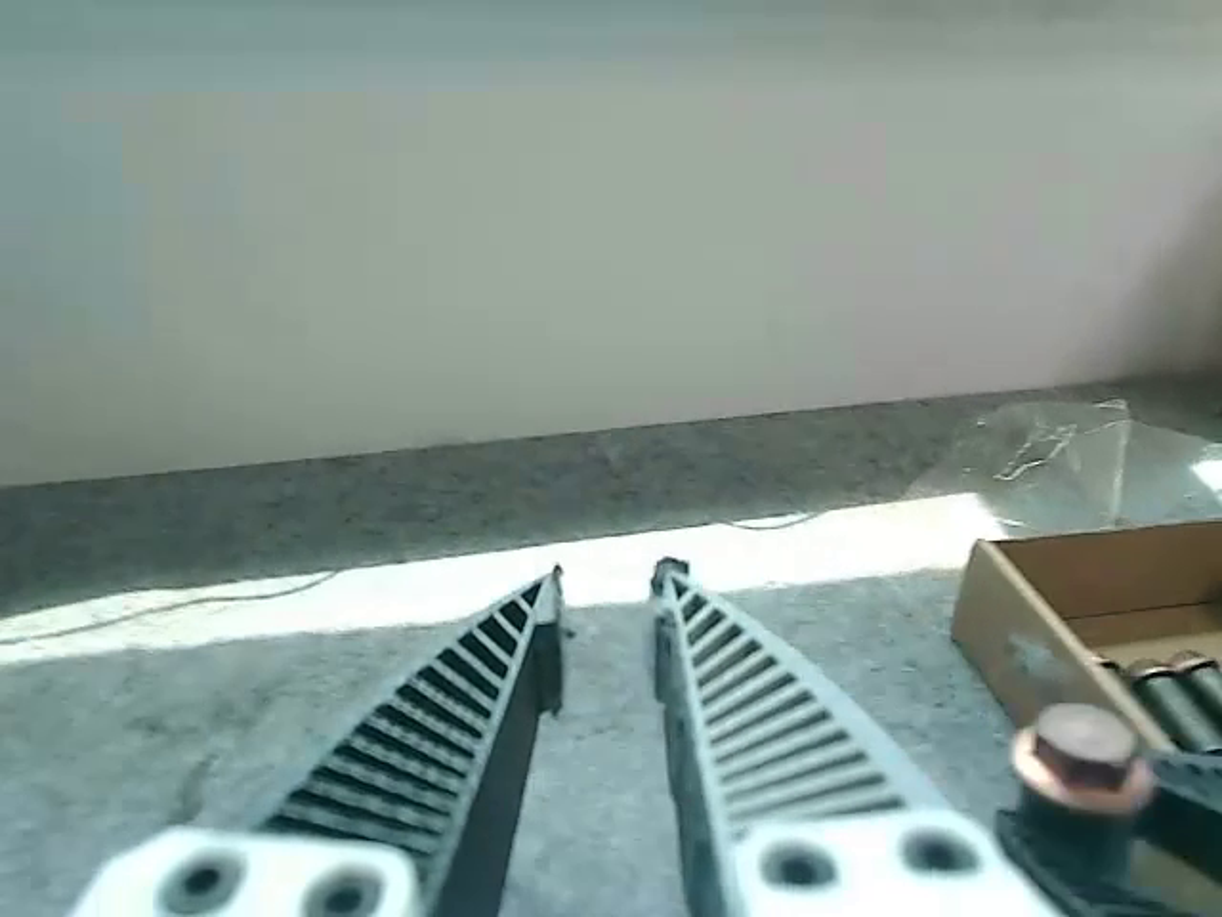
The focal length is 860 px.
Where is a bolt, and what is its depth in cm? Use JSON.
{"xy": [1083, 744], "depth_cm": 14.2}
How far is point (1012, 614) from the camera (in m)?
0.321
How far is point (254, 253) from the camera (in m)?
0.427
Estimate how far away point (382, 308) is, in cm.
45.4
